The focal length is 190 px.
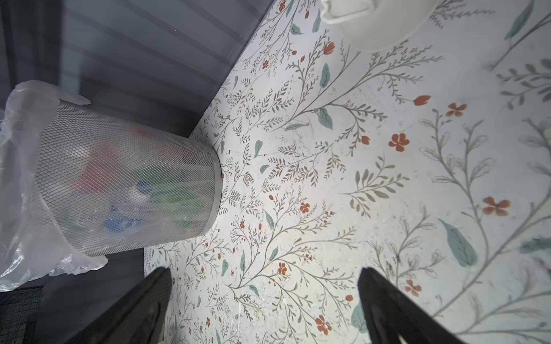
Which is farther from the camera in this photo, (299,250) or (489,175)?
(299,250)

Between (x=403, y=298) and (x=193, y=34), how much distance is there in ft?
1.558

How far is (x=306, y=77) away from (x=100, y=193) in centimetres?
33.1

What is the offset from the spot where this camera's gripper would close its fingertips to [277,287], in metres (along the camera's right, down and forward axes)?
(0.018, 0.110, 0.183)

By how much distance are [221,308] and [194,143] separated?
0.314 metres

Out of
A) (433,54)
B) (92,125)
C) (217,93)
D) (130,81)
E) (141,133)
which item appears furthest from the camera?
(217,93)

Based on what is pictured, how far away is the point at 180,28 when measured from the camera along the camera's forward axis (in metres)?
0.371

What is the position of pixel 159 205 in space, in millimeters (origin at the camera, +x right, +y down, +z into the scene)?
(-180, 59, 329)

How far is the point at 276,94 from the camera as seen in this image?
0.323 m

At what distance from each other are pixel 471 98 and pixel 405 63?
0.064m

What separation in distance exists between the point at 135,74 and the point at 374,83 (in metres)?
0.456

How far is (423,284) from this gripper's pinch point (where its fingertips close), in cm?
16.0

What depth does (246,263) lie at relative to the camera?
331mm

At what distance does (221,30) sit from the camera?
0.398 meters

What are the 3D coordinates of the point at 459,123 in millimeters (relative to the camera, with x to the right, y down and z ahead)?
(161, -35, 160)

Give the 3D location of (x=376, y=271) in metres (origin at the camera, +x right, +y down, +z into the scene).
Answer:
(0.050, 0.044, 0.086)

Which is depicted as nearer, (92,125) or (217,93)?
(92,125)

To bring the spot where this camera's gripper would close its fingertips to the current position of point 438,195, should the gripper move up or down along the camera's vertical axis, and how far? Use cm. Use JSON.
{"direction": "up", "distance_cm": 2.9}

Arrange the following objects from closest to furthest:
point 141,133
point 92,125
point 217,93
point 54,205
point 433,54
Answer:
point 433,54 → point 54,205 → point 92,125 → point 141,133 → point 217,93

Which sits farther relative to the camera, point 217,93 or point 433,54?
point 217,93

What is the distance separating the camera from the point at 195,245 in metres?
0.468

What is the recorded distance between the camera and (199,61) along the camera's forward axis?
434 millimetres

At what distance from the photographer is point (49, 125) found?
0.239 meters

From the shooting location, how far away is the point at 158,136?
361 mm

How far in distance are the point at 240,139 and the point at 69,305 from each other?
2.604ft

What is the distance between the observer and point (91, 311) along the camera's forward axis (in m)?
0.651

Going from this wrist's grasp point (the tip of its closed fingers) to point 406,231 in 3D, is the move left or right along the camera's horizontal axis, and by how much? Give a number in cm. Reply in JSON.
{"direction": "right", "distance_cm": 13.1}
